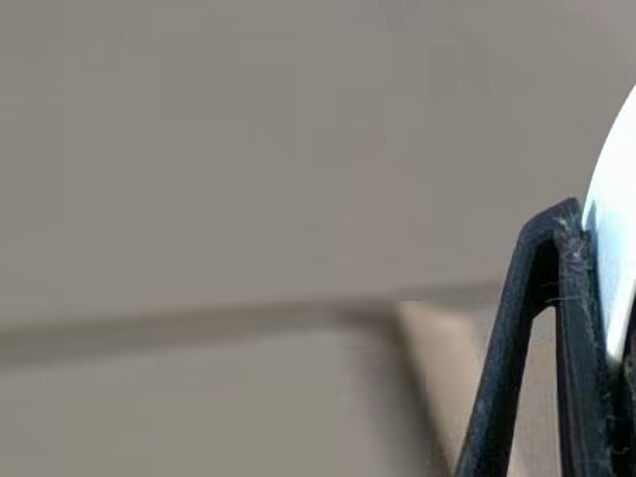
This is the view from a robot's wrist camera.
- What's the distance to pixel [479, 121] from the camera position, in centimetres?
= 39.5
- Where along the depth axis is pixel [315, 75], counting from the camera, in centimetres?
= 34.9
- Range to pixel [75, 175], in centimetres?
= 27.2
- If I'm looking through this camera, how far away is pixel [45, 107], in centimetres?
= 27.7
- What is the depth value of pixel [427, 192], in centimetres?
= 35.3
- Compute the depth of pixel [38, 141] in camera coordinates. [centimetres]
= 27.0
- Please estimate how far pixel [45, 107] lies from pixel [315, 75]. [centimetres]
= 10.5
